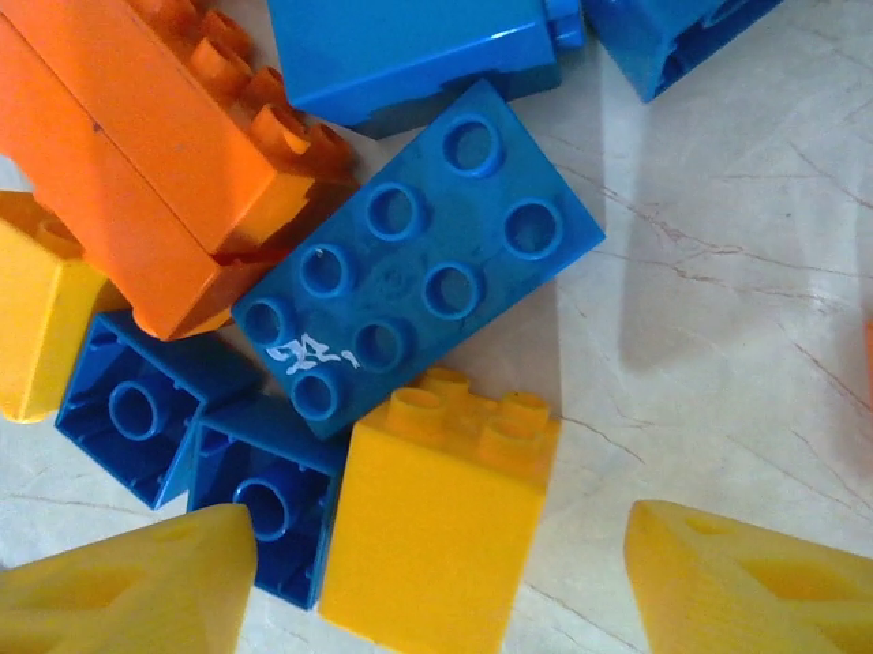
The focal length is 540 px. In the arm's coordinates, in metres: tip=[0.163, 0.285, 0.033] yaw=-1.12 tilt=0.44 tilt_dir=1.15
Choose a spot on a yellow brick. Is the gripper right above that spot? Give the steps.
Yellow brick: pixel (437, 533)
Going straight down, the gripper lands at: (438, 530)
Error right in the picture ≈ 0.002 m
Error up in the picture ≈ 0.004 m
Picture right, in the arm's axes = (cos(yaw), sin(yaw)) = (cos(-1.12), sin(-1.12)) = (0.436, -0.900)
Picture up, in the arm's axes = (-sin(yaw), cos(yaw)) = (0.900, 0.436)
Move = error right × picture right + error up × picture up = 0.002 × (0.436, -0.900) + 0.004 × (0.900, 0.436) = (0.004, 0.000) m
Target = tip + move = (0.163, 0.285) + (0.004, 0.000) = (0.167, 0.285) m
Distance to move = √(0.004² + 0.000²) = 0.004 m
Lined up (within 0.02 m)? 0.004 < 0.02, so yes
